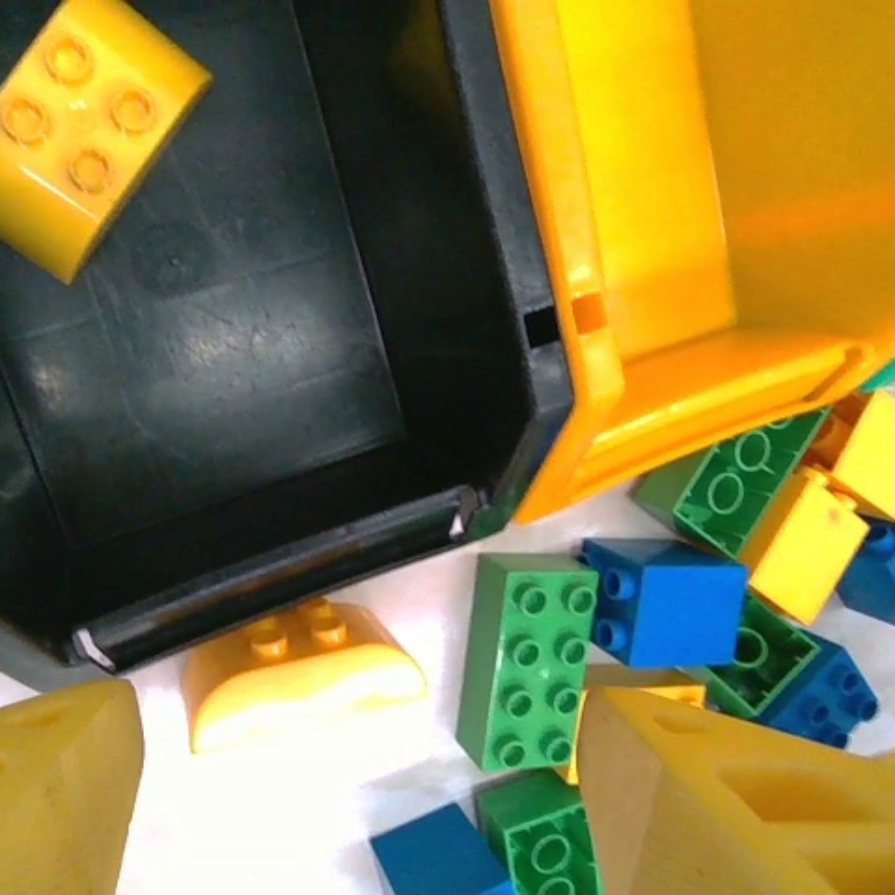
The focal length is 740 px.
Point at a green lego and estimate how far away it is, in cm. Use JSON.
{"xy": [536, 601], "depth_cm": 21.8}
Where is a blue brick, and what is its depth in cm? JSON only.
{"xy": [672, 597], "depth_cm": 21.8}
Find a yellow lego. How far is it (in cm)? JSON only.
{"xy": [75, 125], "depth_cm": 15.9}
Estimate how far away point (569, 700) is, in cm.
22.8
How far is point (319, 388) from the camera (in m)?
0.206
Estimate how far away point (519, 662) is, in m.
0.216
